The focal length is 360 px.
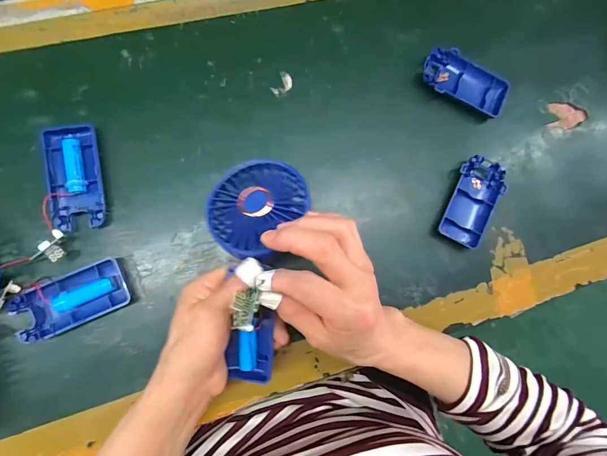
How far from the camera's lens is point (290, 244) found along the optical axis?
23.6cm

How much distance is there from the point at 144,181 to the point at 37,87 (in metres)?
0.133

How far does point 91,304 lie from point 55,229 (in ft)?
0.240

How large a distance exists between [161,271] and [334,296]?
0.185 metres

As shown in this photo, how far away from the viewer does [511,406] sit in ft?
0.952

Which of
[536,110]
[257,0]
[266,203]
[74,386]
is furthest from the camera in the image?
[536,110]

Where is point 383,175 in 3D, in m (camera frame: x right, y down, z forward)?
(0.082, -0.054, 0.376)

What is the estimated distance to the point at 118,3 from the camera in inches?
14.15

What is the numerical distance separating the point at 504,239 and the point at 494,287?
5.2 centimetres

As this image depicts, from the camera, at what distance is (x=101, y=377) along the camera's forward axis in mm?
330

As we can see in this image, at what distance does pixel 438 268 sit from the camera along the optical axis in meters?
0.380

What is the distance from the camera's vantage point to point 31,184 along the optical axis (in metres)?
0.340

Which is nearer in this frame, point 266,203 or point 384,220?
point 266,203

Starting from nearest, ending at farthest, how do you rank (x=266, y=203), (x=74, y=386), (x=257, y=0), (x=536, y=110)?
(x=266, y=203) → (x=74, y=386) → (x=257, y=0) → (x=536, y=110)

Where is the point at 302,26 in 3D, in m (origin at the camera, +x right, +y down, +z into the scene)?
(-0.001, -0.209, 0.379)

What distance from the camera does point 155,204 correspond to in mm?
349

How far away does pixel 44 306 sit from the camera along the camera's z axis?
0.325 metres

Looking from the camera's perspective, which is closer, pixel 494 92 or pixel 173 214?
pixel 173 214

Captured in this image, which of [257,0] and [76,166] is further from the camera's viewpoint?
[257,0]

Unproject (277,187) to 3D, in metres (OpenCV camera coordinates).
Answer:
(-0.022, -0.034, 0.307)

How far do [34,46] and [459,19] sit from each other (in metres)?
0.441

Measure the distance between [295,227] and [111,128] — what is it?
23.0 cm

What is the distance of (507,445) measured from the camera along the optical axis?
0.995ft
